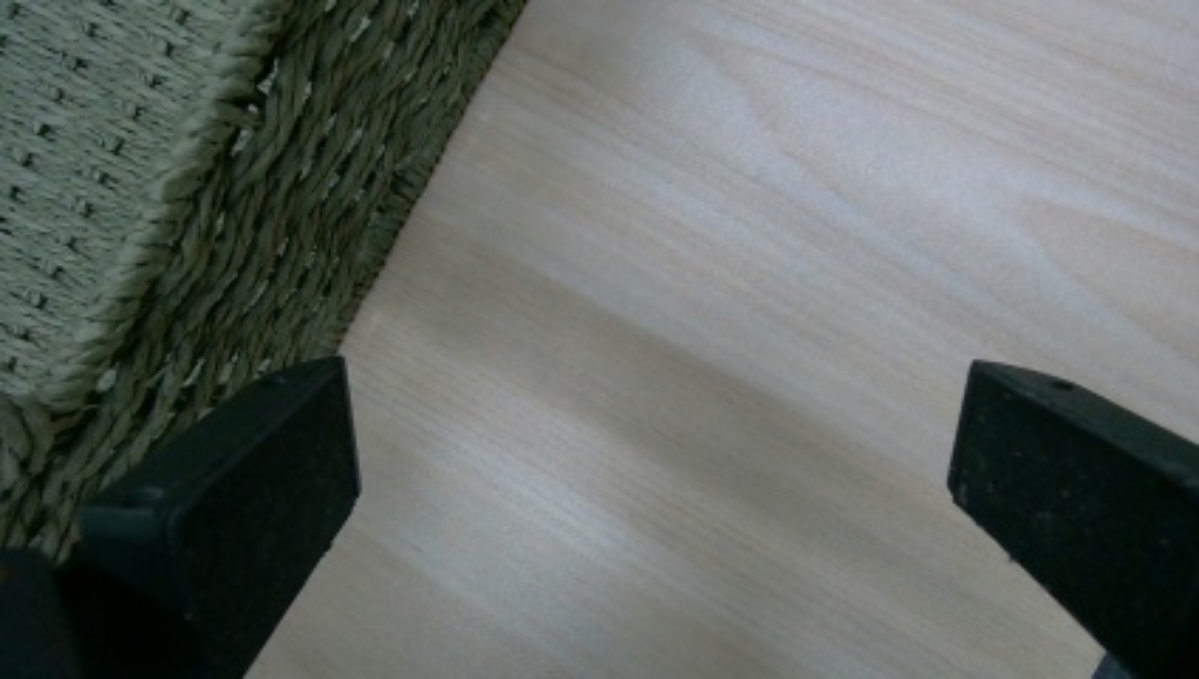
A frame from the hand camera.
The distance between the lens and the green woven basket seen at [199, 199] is 0.095 meters.
